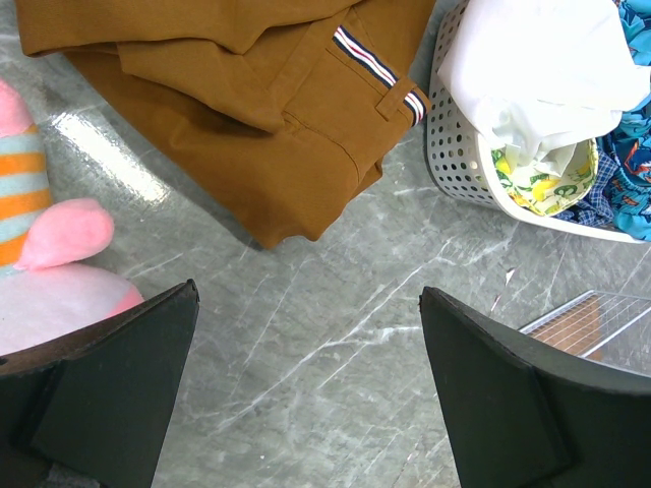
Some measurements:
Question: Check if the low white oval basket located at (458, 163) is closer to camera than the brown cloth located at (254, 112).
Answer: no

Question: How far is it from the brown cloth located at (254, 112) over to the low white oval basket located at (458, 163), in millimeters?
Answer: 198

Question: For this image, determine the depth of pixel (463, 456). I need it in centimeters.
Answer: 10

